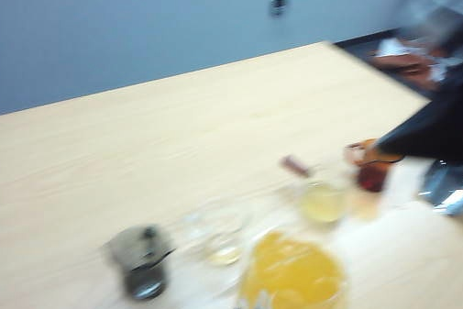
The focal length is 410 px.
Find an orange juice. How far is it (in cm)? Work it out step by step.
Pixel: (302, 279)
Edges: (272, 308), (339, 267)
Size in pixels = √((339 − 272)² + (308 − 267)²) = 79 px
Actual size ≈ 5.2 cm
Depth = focal length × actual size / size in pixels = 410 × 5.2 / 79 = 27.0 cm
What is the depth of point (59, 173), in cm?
58.2
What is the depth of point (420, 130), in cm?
28.6
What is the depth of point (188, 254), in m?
0.502
